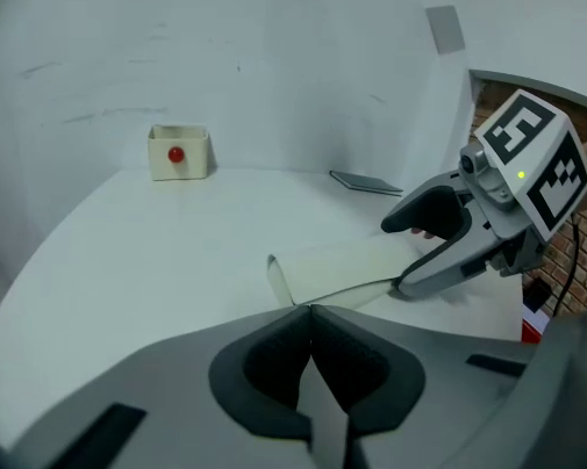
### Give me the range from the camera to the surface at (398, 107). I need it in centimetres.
55.2 cm

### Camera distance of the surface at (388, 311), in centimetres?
14.6 cm

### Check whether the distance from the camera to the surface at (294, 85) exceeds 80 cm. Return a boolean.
false

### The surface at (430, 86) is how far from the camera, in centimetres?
54.2 cm

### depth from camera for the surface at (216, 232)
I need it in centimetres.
21.4 cm

